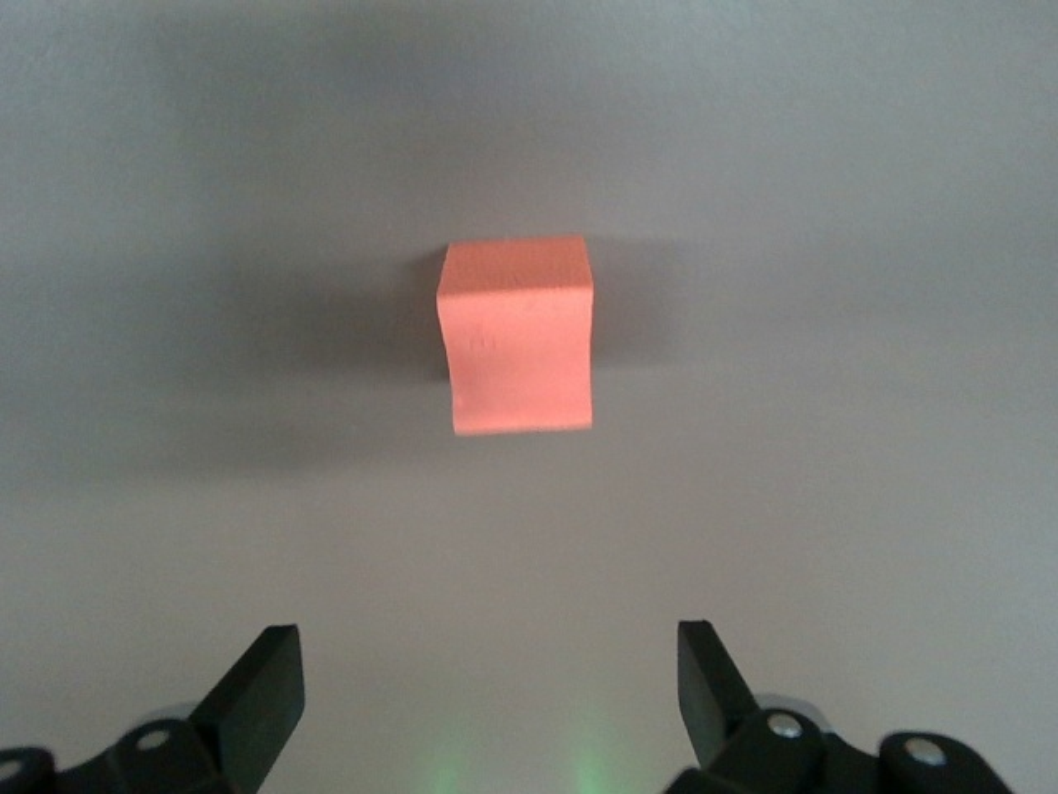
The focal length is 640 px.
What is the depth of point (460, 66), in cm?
24.5
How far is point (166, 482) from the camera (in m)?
0.356
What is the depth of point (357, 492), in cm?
36.0
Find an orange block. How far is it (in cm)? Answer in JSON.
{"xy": [513, 296], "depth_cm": 23.2}
